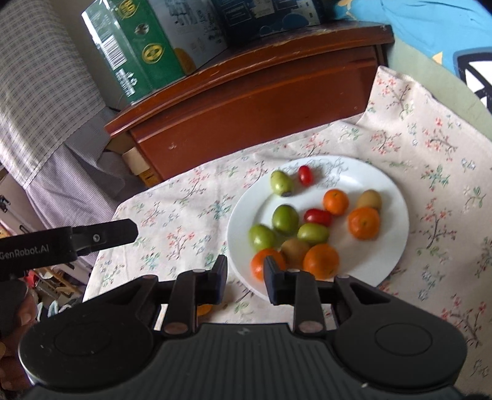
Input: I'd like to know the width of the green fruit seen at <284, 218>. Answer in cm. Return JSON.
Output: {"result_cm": 2.8}
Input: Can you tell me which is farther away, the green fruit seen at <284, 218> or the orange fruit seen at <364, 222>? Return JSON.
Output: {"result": "green fruit"}
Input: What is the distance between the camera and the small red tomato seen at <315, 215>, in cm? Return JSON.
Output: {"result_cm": 22.7}
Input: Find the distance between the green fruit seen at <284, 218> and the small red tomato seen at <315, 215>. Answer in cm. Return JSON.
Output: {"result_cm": 3.2}
